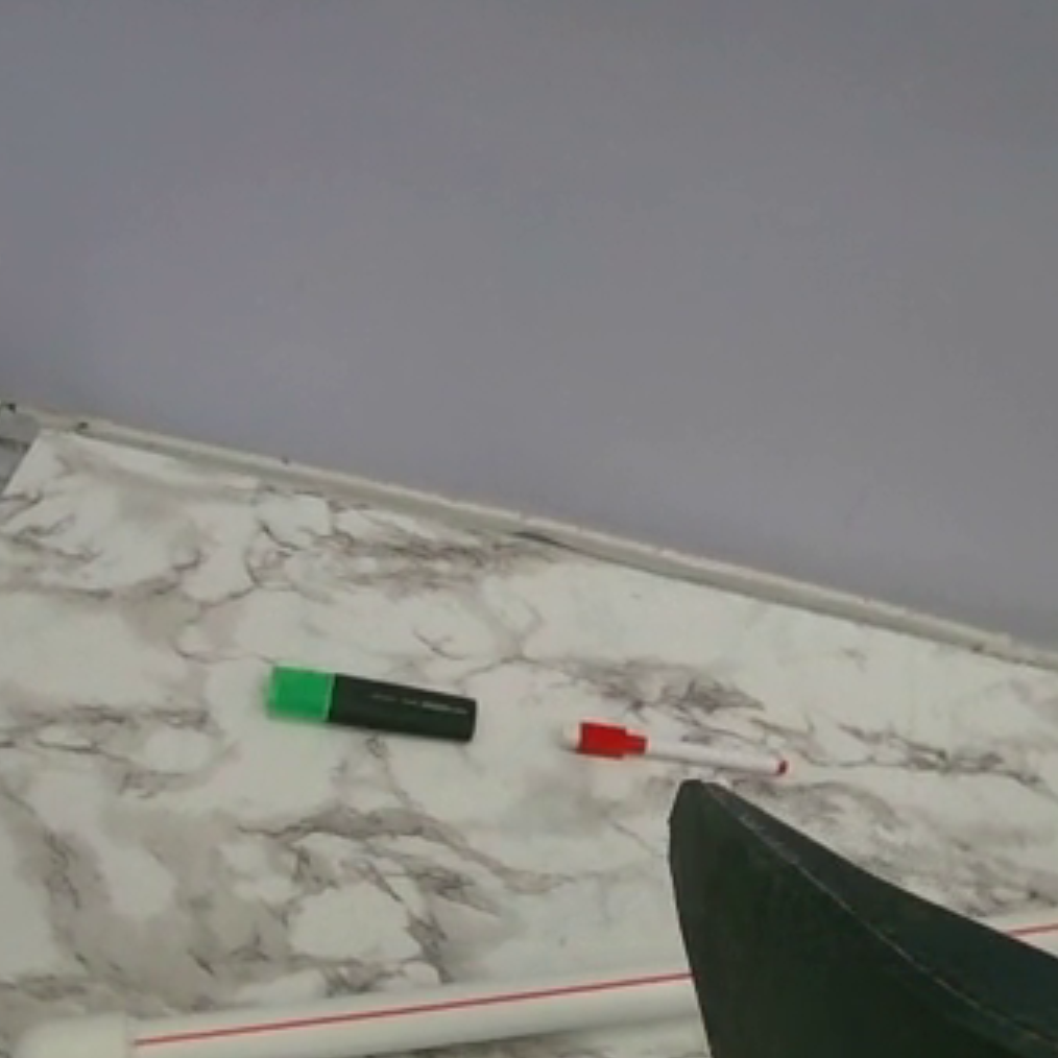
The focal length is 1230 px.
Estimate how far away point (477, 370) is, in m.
0.640
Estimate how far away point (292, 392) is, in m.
0.690
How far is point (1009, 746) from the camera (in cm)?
63.2
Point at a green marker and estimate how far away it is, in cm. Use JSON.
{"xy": [298, 690], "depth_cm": 61.6}
